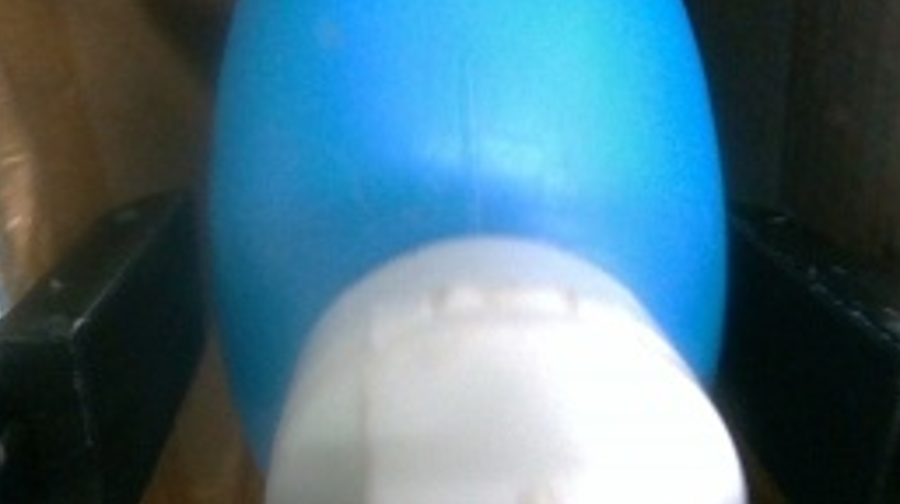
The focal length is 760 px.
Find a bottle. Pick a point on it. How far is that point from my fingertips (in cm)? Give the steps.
Where the fingertips would meet: at (433, 268), depth ≈ 11.4 cm
Bottle: at (467, 187), depth ≈ 5.8 cm
Forward = object depth - fingertip depth = 5.8 - 11.4 = -5.6 cm
Right of the fingertips ≈ -0.2 cm
Down from the fingertips ≈ -1.0 cm
Total distance = √(forward² + right² + down²) = √((-5.6)² + (-0.2)² + (-1.0)²) = 5.7 cm
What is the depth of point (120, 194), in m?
0.093
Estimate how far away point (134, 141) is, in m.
0.111
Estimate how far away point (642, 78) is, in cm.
6.3
